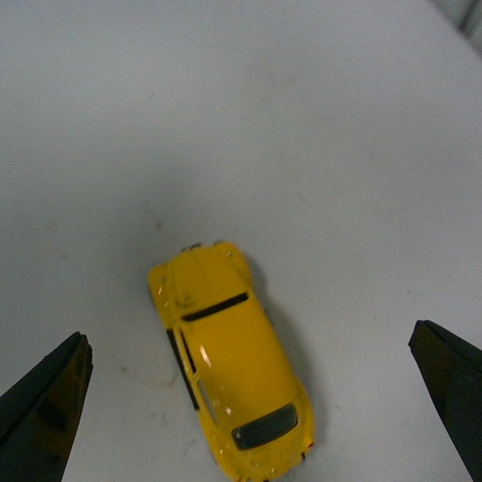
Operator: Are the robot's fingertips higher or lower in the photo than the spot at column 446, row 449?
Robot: Higher
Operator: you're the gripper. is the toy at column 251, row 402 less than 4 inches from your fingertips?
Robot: Yes
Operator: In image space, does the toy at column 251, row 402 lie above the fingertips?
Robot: No
